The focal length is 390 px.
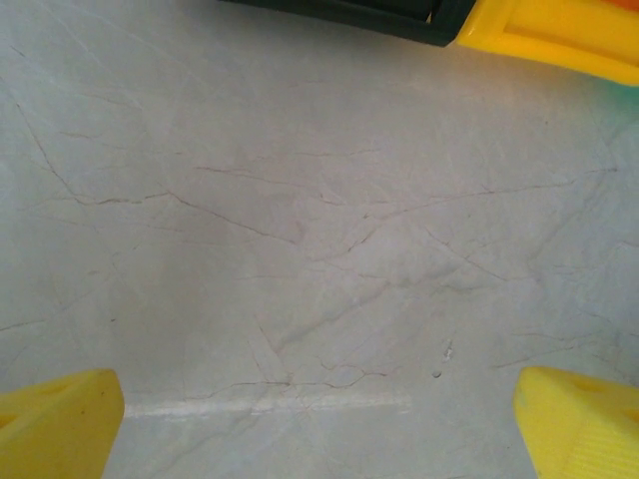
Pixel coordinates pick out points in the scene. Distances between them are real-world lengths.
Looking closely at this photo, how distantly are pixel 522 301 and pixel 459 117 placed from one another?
11.1cm

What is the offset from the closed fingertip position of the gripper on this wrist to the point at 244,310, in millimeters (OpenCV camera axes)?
(-33, -3, 86)

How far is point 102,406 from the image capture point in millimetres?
85

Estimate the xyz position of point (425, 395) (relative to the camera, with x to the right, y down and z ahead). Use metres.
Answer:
(0.060, 0.083, 0.209)

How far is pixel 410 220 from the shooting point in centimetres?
20.2

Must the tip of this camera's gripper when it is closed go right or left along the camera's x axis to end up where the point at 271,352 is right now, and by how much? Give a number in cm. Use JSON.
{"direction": "left", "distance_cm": 2.1}

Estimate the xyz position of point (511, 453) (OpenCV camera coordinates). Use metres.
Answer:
(0.116, 0.125, 0.228)

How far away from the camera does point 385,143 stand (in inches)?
7.73

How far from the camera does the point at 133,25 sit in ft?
0.529

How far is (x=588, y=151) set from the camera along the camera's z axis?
235mm

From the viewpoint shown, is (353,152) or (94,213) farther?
(353,152)

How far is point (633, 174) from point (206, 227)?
264mm

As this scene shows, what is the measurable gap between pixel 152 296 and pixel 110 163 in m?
0.058

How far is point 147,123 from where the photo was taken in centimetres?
16.4

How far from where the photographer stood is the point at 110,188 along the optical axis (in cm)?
16.1

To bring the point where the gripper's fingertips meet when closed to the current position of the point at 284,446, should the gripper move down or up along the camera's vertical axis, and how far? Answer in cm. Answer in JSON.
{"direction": "down", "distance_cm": 6.4}

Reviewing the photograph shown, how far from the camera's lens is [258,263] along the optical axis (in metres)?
0.180

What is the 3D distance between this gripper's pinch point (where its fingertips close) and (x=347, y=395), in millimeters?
113

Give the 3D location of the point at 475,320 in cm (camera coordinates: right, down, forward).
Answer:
(9.0, 4.4, 21.6)

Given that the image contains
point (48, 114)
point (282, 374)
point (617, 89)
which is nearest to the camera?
point (48, 114)

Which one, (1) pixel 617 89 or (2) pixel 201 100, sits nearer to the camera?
(2) pixel 201 100

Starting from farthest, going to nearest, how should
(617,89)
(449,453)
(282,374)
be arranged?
(617,89)
(449,453)
(282,374)

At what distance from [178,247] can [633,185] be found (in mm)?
277

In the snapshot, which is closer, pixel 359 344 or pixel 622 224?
pixel 359 344

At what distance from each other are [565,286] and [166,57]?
0.249 metres

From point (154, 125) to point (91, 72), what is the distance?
31 millimetres

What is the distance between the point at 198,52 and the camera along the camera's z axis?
169 mm
